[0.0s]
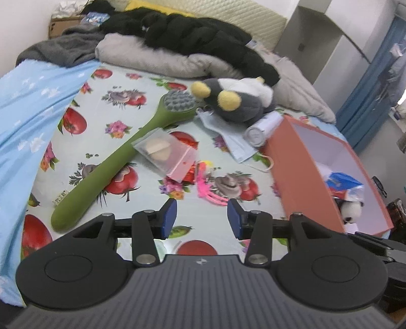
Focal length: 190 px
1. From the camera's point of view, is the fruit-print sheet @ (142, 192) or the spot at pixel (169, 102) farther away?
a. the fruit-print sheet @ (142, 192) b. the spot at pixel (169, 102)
b.
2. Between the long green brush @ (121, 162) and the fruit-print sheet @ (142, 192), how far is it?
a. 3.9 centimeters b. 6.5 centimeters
b.
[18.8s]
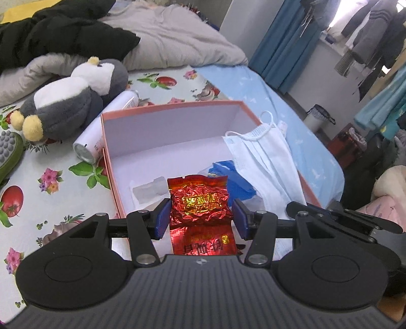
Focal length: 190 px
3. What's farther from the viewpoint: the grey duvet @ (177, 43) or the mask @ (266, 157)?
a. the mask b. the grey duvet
b.
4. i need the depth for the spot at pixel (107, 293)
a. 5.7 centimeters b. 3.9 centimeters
b.
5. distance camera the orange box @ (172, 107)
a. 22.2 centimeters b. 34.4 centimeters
b.
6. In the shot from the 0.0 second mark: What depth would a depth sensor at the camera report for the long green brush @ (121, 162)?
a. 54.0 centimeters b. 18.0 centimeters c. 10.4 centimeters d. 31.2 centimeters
d.
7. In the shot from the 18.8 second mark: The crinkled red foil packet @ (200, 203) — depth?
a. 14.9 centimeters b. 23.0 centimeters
a.
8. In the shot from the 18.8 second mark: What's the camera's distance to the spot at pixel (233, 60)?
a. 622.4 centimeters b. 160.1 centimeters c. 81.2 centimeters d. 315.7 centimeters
c.
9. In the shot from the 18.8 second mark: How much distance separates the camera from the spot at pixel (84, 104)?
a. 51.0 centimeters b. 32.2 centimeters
b.
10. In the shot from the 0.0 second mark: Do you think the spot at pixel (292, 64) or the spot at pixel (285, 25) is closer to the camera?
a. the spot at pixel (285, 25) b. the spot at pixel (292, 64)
b.
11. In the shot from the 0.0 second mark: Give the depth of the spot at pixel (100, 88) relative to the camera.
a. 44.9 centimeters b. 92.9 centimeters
a.
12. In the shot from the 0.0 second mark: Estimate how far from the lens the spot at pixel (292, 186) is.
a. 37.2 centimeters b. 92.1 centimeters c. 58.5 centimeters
a.
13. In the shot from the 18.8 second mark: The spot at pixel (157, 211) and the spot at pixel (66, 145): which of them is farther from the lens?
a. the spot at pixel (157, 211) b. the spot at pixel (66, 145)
b.
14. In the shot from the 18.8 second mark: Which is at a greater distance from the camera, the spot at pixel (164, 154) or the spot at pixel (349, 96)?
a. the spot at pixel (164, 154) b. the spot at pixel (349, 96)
b.
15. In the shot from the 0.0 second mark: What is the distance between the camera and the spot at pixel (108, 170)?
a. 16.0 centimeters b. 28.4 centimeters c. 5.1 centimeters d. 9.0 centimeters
b.
